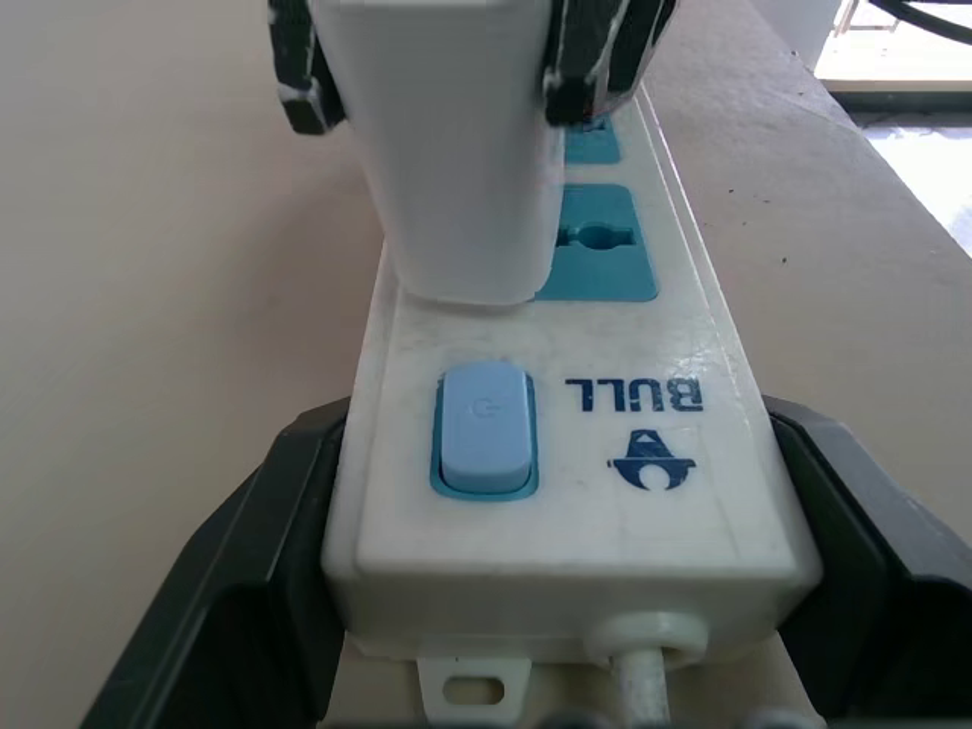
In the real world, how wide is the pale blue switch, in centimeters?
1.1 centimetres

How far does the camera sit from the pale blue switch?
(A) 32.0 centimetres
(B) 7.7 centimetres
(C) 15.7 centimetres
B

